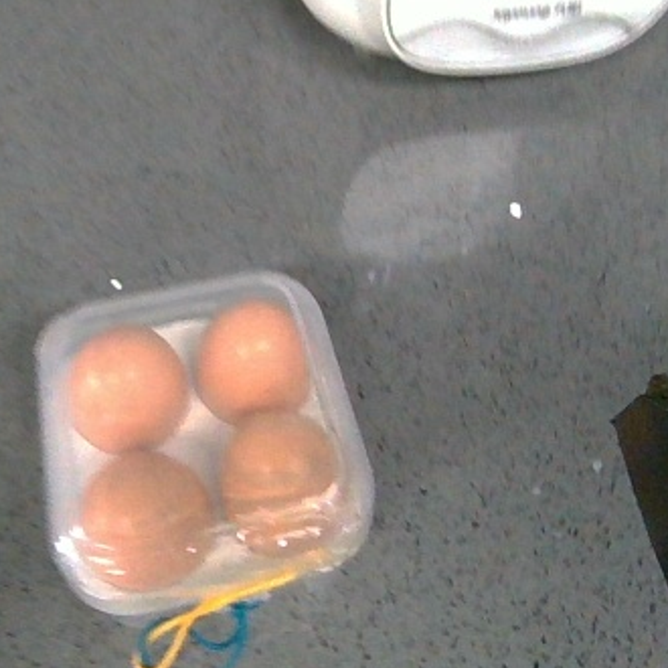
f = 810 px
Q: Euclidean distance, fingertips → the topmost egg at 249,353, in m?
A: 0.168 m
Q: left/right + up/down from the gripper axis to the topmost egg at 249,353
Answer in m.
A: right: 0.002 m and down: 0.099 m
